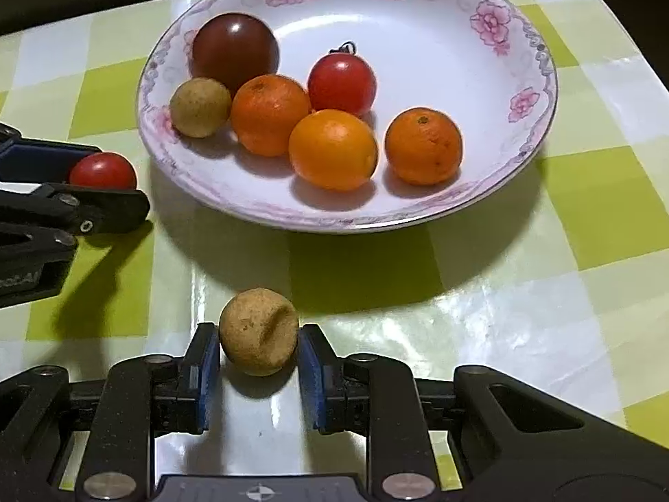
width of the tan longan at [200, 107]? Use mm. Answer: approx. 26 millimetres
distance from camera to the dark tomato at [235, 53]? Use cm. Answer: approx. 21.6 centimetres
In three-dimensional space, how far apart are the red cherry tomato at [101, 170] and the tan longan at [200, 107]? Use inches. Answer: approx. 1.9 inches
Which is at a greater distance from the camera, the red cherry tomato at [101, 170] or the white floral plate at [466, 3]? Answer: the white floral plate
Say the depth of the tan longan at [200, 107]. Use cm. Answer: approx. 20.8 centimetres
